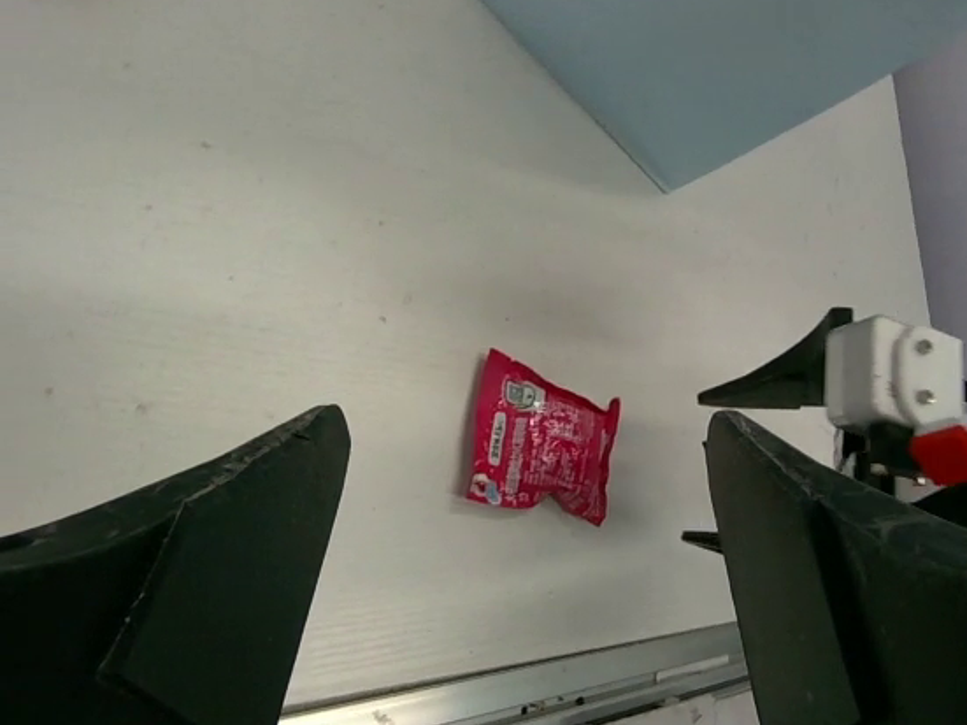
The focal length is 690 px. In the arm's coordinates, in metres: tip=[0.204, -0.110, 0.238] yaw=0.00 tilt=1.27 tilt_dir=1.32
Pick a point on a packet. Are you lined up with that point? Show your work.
Packet: pixel (543, 460)
Spot straight below the gripper: (238, 488)
Error right in the image ≈ 0.160 m
Error up in the image ≈ 0.024 m
Image right, in the arm's axes = (cos(yaw), sin(yaw)) = (cos(0.00), sin(0.00)) = (1.000, 0.000)
Image up, in the arm's axes = (-sin(yaw), cos(yaw)) = (0.000, 1.000)
Move = error right × image right + error up × image up = 0.160 × (1.000, 0.000) + 0.024 × (0.000, 1.000) = (0.160, 0.024) m
Goal = tip + move = (0.204, -0.110) + (0.160, 0.024) = (0.364, -0.086) m
Distance to move = √(0.160² + 0.024²) = 0.162 m
Lined up (within 0.02 m)? 0.162 ≥ 0.02, so no
